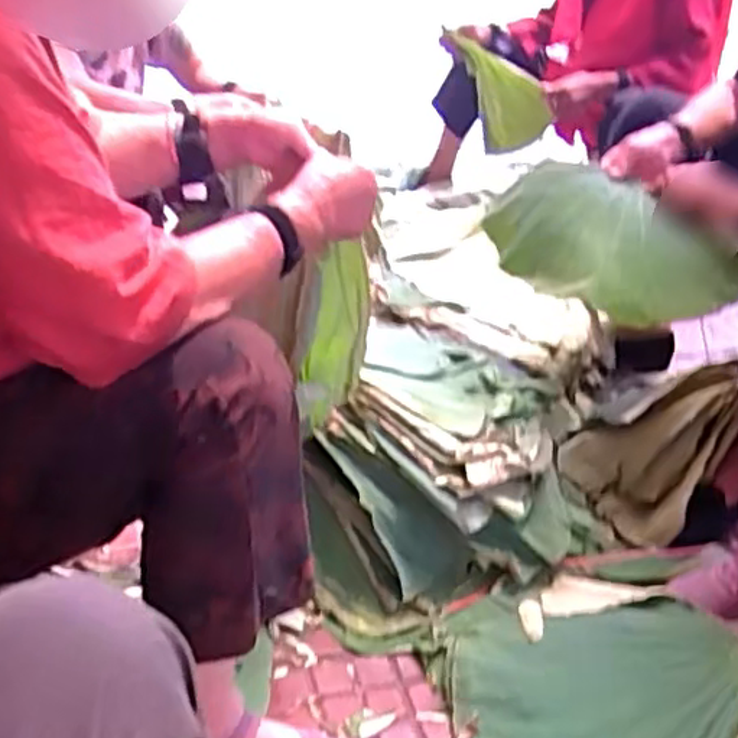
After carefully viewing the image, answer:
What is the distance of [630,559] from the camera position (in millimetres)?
1087

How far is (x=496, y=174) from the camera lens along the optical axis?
215.0 cm

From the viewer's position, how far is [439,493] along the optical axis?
101.1cm

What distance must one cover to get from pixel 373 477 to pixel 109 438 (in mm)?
420

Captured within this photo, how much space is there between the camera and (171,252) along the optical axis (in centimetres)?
66.7

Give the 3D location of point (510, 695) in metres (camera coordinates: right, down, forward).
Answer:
(0.154, 0.357, 0.888)

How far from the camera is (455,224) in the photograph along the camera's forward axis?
1.60 m

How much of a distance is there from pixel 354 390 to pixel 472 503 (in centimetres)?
20.6

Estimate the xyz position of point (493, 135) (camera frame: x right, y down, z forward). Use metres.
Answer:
(0.307, -0.565, 2.094)

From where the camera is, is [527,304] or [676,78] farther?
[676,78]

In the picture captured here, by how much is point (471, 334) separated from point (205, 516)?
0.77 meters

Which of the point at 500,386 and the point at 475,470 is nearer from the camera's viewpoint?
the point at 475,470

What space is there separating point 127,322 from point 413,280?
0.89m

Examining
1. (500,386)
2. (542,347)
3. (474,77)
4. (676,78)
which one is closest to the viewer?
(500,386)

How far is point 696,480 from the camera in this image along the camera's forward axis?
114.5 cm

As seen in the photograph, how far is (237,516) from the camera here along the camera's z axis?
0.68 meters

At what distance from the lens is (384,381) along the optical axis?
1.16 metres

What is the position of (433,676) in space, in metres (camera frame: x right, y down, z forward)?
(0.074, 0.350, 0.934)

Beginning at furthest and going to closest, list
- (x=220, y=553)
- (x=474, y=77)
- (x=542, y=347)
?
(x=474, y=77) → (x=542, y=347) → (x=220, y=553)

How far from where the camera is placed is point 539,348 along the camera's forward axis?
1.35 meters

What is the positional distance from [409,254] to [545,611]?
0.76m

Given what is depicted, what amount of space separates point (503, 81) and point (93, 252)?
1.53 metres

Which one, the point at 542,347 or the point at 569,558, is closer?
the point at 569,558
